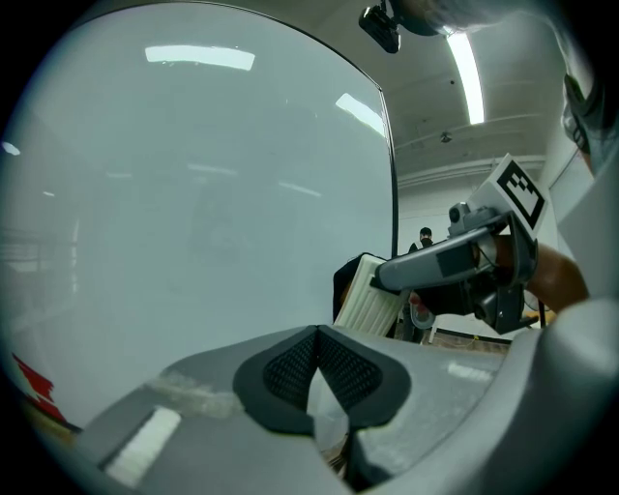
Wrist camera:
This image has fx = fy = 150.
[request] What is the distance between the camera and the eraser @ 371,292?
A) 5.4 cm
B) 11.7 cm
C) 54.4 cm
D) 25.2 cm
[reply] B) 11.7 cm
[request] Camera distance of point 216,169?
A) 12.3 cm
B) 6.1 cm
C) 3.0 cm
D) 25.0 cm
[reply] A) 12.3 cm
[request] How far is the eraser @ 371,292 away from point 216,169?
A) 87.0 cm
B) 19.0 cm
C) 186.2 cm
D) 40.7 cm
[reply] B) 19.0 cm
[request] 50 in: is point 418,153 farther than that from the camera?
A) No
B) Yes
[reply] B) Yes
